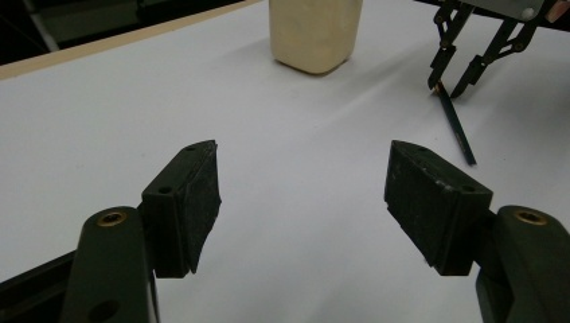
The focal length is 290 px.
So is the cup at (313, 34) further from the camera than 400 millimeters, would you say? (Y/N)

N

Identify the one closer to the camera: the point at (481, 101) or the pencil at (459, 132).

Looks like the pencil at (459, 132).

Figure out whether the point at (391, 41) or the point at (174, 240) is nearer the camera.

The point at (174, 240) is closest.

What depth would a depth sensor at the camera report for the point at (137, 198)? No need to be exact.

205 millimeters or so.

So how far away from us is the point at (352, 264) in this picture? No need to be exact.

Roughly 171 millimeters from the viewpoint.

